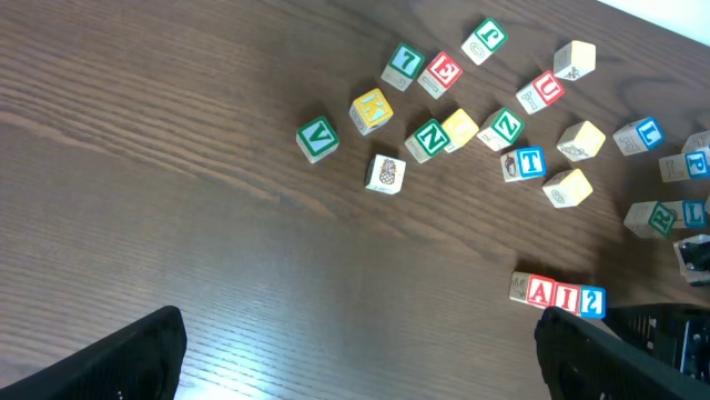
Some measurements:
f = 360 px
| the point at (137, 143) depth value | 33.6 centimeters |
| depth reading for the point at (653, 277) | 42.0 centimeters |
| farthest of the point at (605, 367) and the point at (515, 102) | the point at (515, 102) |
